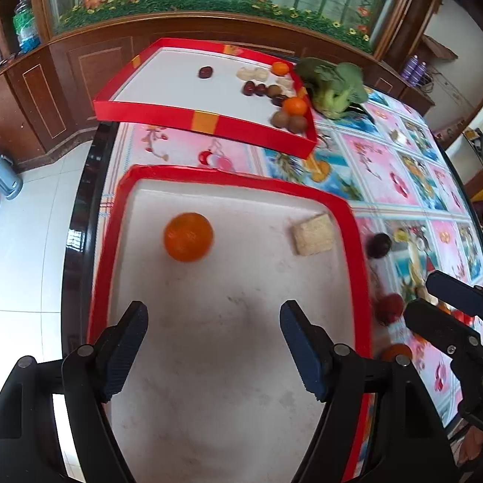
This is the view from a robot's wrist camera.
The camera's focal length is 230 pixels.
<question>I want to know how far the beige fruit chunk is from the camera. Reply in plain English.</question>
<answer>The beige fruit chunk sits about 0.168 m away.</answer>
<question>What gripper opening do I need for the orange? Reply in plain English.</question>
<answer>Around 0.034 m across.</answer>
